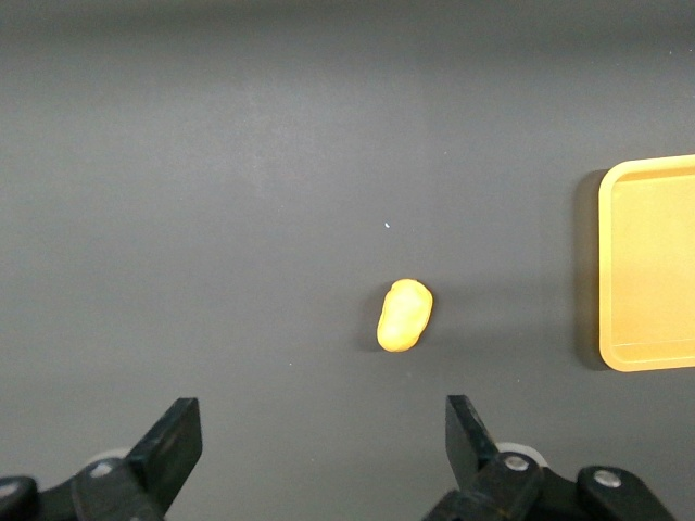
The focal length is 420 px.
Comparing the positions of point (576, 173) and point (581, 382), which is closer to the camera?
point (576, 173)

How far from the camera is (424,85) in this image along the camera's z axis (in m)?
0.510

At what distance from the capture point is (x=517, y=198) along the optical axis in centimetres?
52.8

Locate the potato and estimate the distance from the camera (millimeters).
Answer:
(404, 315), 499 millimeters

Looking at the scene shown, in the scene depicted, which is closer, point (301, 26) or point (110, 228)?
point (301, 26)

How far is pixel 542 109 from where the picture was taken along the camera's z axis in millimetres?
511

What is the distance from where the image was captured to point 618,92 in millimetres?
506

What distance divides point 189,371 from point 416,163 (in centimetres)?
41.0

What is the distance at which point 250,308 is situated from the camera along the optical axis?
55.8cm

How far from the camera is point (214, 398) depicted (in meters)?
0.578

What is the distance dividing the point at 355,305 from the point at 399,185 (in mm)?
165

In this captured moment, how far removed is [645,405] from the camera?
1.853ft

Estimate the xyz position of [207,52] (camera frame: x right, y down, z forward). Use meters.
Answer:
(-0.175, -0.260, 0.510)

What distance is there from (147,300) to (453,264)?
0.407 metres

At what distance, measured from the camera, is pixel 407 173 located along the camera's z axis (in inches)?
20.75

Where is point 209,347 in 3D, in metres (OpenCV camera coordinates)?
(-0.191, 0.112, 0.567)

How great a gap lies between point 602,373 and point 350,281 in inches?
14.17
